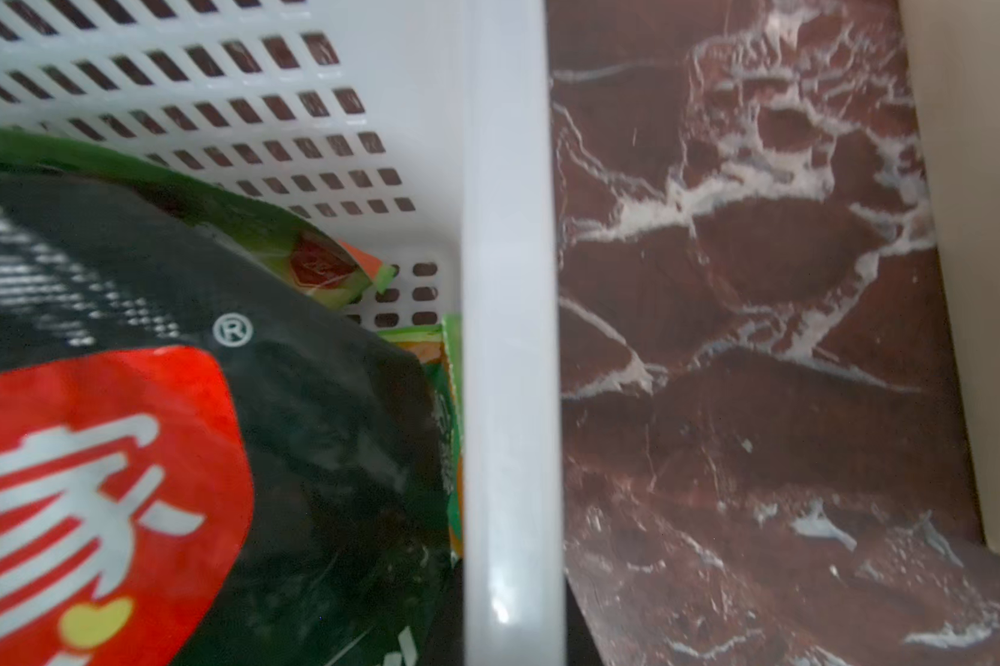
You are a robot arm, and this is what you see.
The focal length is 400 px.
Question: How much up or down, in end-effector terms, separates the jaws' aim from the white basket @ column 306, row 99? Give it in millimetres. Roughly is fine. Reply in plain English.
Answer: In the gripper's frame, the white basket @ column 306, row 99's up/down displacement from the approach line is 95 mm up.

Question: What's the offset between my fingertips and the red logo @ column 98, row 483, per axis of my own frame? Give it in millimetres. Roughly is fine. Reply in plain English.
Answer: My fingers reach the red logo @ column 98, row 483 once I move 72 mm left, 37 mm up and 11 mm back.

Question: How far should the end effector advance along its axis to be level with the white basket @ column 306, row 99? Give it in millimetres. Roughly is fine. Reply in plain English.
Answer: Ignoring sideways offset, the white basket @ column 306, row 99 is ahead of the fingertips along the approach axis by 66 mm.

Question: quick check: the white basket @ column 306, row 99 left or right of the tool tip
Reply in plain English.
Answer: To grasp the white basket @ column 306, row 99, the jaws have to slide left.

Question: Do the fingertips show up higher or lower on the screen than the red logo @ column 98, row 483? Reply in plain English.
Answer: In the picture, the fingertips appear lower than the red logo @ column 98, row 483.

